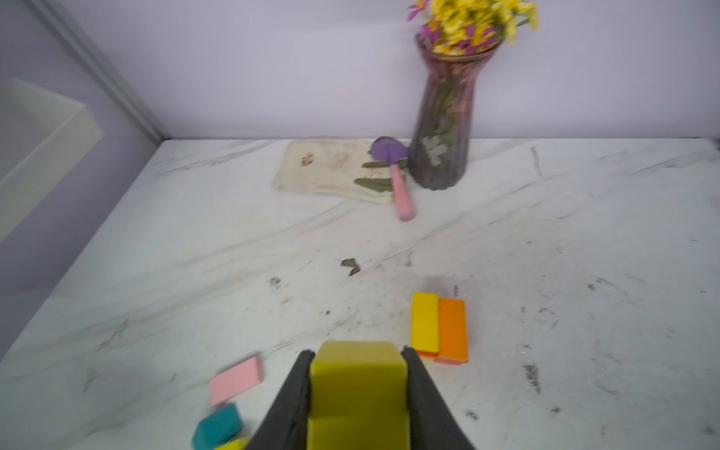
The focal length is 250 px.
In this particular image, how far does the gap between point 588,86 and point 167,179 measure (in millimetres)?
822

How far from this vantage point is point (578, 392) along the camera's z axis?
0.280m

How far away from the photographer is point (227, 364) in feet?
1.124

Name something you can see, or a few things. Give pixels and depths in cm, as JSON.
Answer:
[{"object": "yellow block", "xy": [358, 389], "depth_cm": 7.5}, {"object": "low tower", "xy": [440, 329], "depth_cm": 27.6}]

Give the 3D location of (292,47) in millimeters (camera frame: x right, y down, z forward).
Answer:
(-110, -278, 441)

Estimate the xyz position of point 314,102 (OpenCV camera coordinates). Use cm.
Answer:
(-8.4, -21.8, 51.2)

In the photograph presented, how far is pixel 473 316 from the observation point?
0.333 m

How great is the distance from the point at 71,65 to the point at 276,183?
45.2cm

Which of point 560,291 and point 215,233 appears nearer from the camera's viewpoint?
point 560,291

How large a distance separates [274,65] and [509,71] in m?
0.409

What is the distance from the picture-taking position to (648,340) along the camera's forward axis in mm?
296

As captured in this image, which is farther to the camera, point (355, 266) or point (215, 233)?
point (215, 233)

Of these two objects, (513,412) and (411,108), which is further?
(411,108)

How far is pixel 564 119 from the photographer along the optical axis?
0.461 metres

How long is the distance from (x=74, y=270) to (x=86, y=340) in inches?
5.99

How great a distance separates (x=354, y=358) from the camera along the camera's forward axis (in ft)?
0.265

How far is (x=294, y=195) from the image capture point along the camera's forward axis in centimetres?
48.3

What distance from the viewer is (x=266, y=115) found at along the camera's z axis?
555 mm
